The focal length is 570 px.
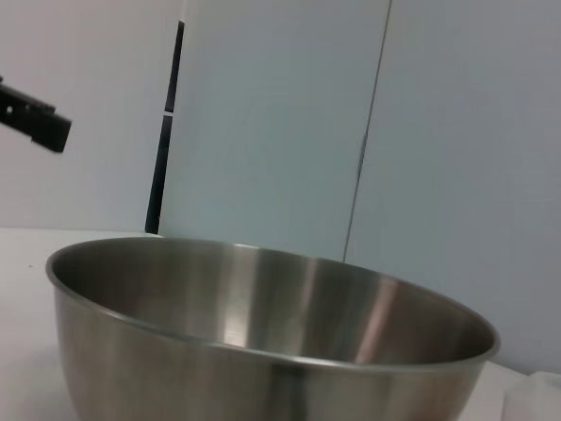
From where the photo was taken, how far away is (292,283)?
0.404 meters

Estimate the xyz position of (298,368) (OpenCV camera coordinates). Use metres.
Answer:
(0.006, 0.053, 0.193)

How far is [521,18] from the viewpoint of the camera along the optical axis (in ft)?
1.816

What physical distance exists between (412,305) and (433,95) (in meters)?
0.332

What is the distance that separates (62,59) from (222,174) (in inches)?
10.73

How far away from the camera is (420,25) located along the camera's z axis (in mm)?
633

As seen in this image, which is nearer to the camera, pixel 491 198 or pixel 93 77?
pixel 491 198

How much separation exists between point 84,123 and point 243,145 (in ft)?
0.779

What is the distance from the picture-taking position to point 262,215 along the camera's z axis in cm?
80.2

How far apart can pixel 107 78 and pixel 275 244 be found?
1.170ft

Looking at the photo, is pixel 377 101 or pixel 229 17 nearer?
pixel 377 101

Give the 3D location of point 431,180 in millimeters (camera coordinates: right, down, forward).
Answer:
(163, -32, 618)

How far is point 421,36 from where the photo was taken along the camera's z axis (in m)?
0.631

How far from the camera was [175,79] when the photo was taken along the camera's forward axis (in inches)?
37.26

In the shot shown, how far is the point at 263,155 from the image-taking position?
80.3 centimetres

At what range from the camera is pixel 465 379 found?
229mm

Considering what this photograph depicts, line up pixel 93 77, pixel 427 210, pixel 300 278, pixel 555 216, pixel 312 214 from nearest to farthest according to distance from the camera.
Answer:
pixel 300 278, pixel 555 216, pixel 427 210, pixel 312 214, pixel 93 77

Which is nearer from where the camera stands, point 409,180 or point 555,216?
point 555,216

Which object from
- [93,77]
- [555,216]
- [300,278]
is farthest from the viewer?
[93,77]

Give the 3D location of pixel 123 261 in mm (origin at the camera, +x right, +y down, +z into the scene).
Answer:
(-97, 31, 354)

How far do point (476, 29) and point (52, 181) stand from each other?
59.7cm

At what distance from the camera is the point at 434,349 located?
0.323 m

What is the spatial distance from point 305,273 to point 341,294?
31 mm
